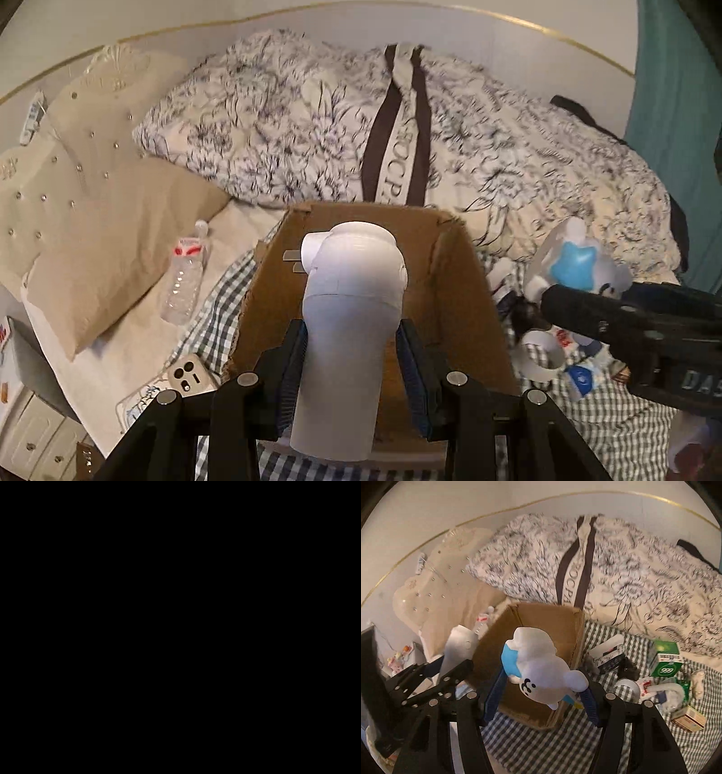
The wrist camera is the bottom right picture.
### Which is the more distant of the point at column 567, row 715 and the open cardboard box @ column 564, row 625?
the open cardboard box @ column 564, row 625

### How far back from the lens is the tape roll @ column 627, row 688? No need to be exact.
12 inches

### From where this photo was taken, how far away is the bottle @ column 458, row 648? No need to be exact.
6 inches

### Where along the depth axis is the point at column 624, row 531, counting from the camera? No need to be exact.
16 inches

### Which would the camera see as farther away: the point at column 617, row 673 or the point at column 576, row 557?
the point at column 576, row 557

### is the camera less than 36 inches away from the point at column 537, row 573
yes

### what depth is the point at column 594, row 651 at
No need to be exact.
13 inches

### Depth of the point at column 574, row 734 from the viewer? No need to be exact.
10 inches

